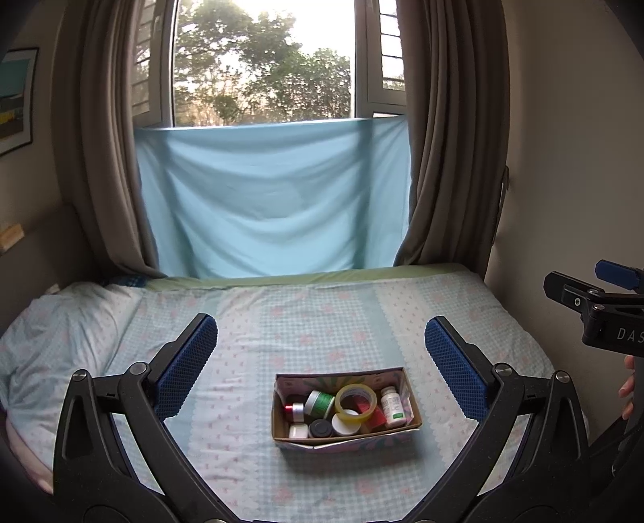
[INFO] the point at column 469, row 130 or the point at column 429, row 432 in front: point at column 429, row 432
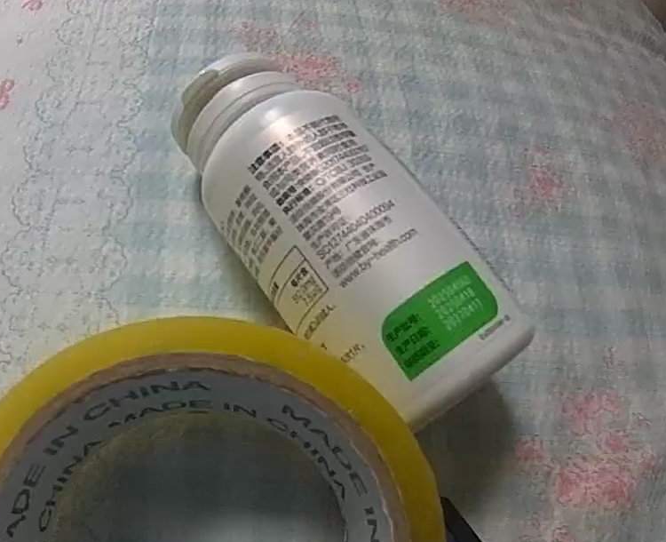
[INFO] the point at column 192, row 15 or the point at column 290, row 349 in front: point at column 290, row 349
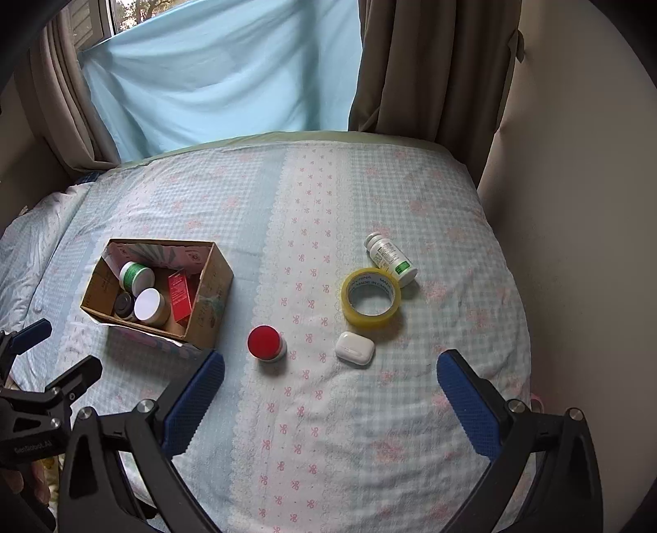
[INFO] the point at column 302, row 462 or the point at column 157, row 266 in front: point at column 302, row 462
